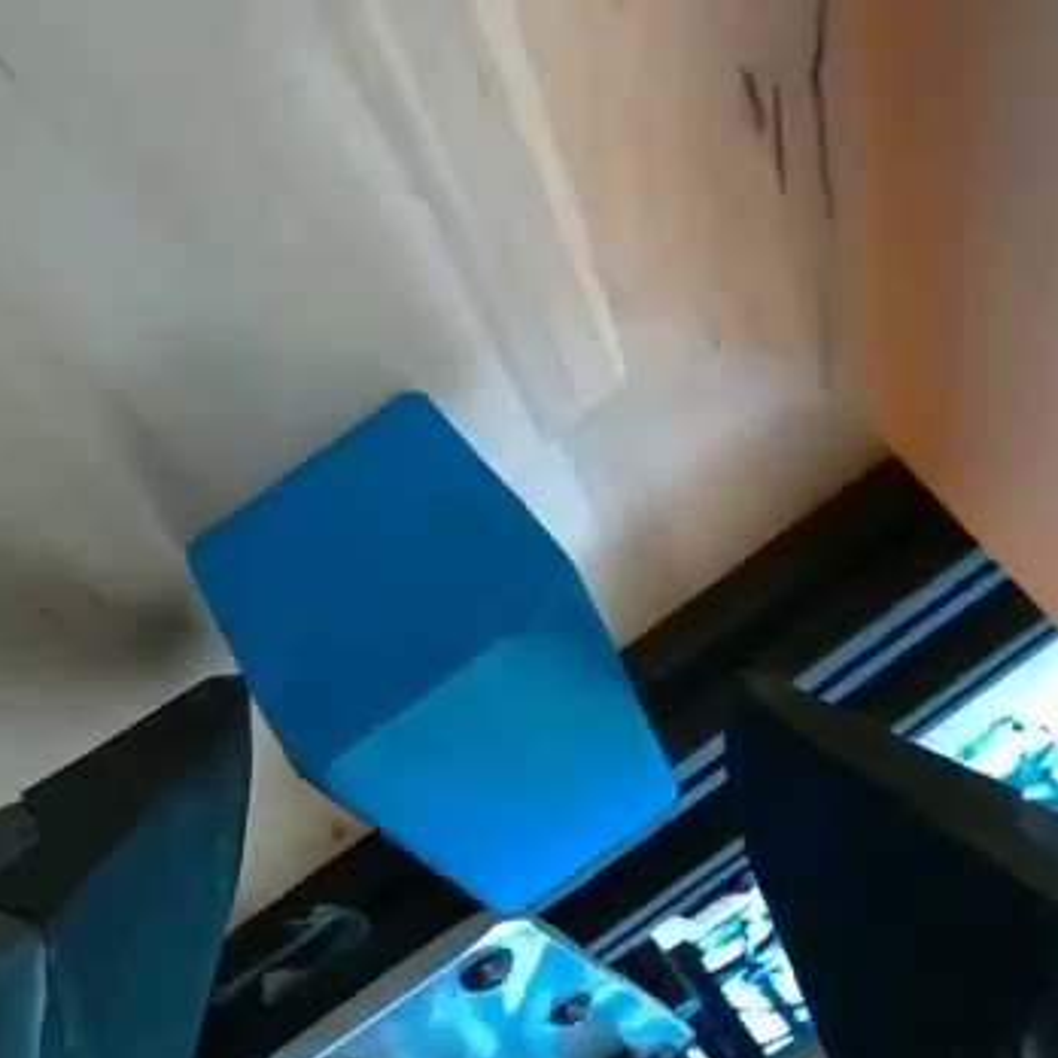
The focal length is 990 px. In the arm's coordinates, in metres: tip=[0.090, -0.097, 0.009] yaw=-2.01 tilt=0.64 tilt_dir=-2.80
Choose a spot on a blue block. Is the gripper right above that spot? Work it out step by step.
Blue block: at (439, 652)
Spot straight below the gripper: (485, 719)
Offset right in the image ~ -0.010 m
Offset up in the image ~ 0.024 m
Image right, in the arm's axes = (cos(yaw), sin(yaw)) = (cos(-2.01), sin(-2.01)) = (-0.425, -0.905)
Image up, in the arm's axes = (-sin(yaw), cos(yaw)) = (0.905, -0.425)
Move = offset right * image right + offset up * image up = -0.010 * (-0.425, -0.905) + 0.024 * (0.905, -0.425) = (0.026, -0.001) m
New position = tip + move = (0.090, -0.097) + (0.026, -0.001) = (0.116, -0.098) m
Distance to move = sqrt(0.026**2 + (-0.001)**2) = 0.026 m
Lined up (within 0.02 m)? 0.026 >= 0.02, so no
